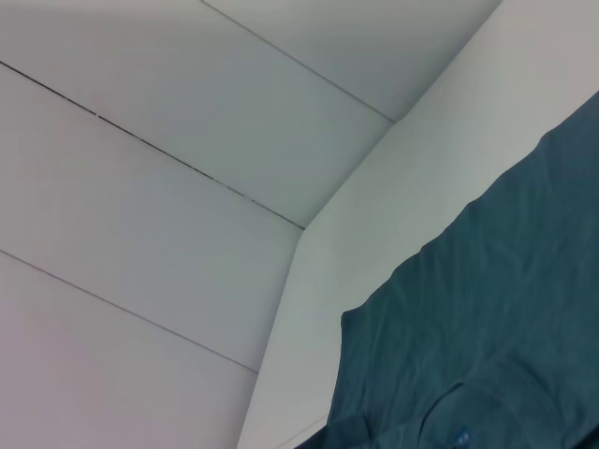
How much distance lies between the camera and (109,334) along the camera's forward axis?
102.6 cm

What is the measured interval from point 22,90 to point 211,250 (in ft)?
1.640

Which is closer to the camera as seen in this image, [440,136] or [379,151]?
[440,136]

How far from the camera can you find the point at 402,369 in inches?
23.53

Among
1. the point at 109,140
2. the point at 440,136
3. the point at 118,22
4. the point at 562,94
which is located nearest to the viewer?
the point at 562,94

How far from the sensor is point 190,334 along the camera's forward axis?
109.6 cm

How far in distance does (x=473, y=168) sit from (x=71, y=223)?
30.20 inches

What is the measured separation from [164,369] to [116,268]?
0.698 ft

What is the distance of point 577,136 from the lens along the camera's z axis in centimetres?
52.0

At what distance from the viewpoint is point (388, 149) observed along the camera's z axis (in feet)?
3.487

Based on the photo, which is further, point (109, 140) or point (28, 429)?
point (109, 140)

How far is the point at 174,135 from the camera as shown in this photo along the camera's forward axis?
119.5 centimetres

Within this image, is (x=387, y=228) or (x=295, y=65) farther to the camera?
(x=295, y=65)

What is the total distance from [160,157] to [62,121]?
0.205 meters

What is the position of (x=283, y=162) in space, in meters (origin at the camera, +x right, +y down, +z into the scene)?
(-0.046, -0.140, 1.209)

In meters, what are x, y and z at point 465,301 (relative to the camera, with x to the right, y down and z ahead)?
(0.156, 0.072, 0.553)

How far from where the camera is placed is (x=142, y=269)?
1.113 m

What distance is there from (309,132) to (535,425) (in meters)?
0.839

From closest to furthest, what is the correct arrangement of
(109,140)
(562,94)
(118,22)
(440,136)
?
(562,94) → (440,136) → (118,22) → (109,140)

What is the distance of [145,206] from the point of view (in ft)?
3.860

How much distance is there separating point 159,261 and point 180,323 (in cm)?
13.3

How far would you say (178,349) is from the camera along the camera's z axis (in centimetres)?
107.2

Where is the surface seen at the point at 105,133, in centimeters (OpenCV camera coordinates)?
(-42.0, -19.9, 120.1)
